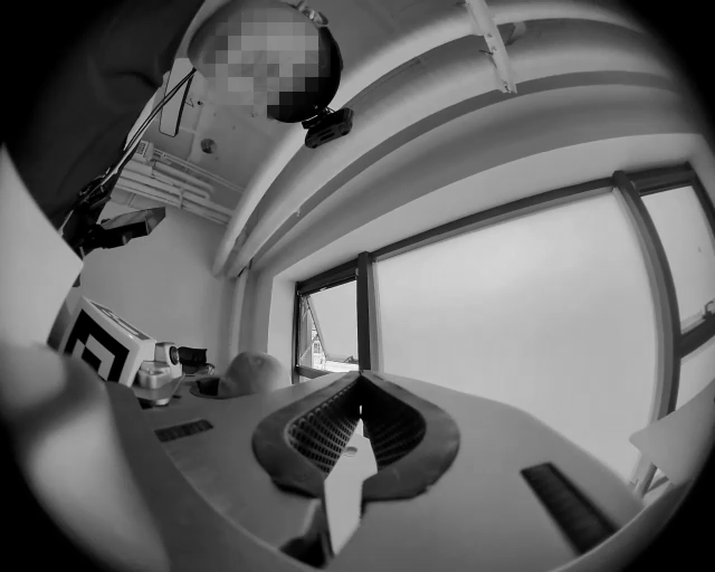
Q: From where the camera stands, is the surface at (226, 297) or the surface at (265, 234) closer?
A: surface at (265, 234)
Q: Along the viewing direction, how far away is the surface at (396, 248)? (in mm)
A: 1027
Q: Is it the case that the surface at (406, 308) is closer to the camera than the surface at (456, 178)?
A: no
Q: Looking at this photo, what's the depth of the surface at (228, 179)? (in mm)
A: 1716
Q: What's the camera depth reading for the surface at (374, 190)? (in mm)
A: 830
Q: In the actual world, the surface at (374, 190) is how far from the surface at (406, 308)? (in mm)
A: 689
